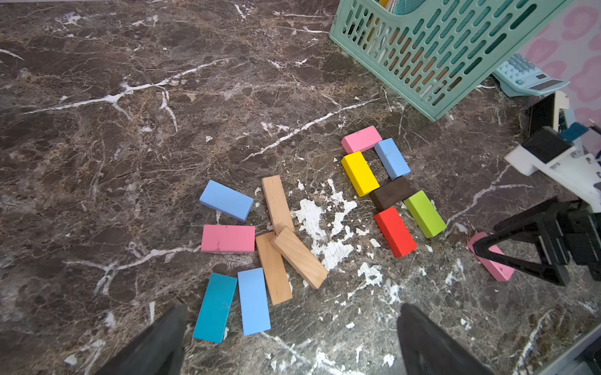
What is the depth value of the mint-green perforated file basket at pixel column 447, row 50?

Close to 34.5 cm.

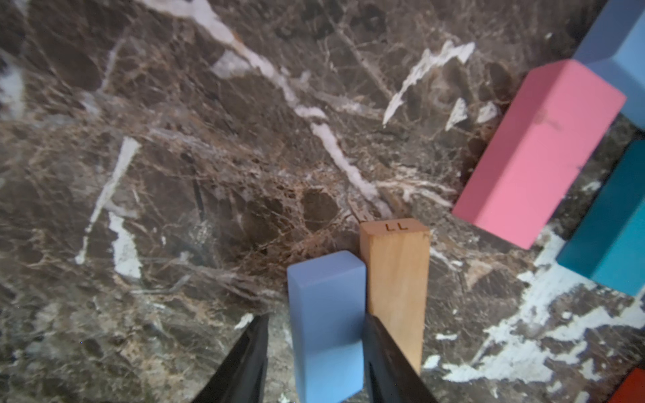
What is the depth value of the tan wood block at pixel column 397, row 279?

Close to 9.0 cm.

